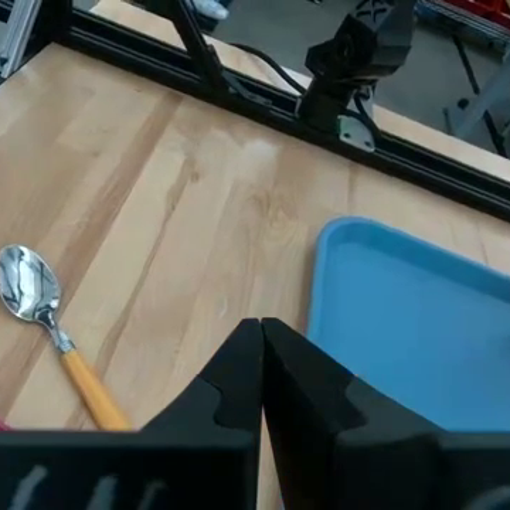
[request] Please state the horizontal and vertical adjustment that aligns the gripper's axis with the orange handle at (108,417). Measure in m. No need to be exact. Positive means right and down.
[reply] -0.08, 0.15
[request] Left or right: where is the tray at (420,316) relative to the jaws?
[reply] right
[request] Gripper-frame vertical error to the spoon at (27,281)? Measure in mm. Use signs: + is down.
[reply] 77
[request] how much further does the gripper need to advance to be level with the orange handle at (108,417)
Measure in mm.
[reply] 147
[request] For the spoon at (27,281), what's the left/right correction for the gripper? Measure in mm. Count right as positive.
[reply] -146
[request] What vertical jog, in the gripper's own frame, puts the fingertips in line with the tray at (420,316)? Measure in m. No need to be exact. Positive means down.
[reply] 0.16
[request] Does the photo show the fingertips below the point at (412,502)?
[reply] no
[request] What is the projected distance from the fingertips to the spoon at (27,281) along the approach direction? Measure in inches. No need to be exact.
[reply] 8
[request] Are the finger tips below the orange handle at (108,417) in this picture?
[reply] no
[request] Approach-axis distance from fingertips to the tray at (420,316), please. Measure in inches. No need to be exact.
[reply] 12
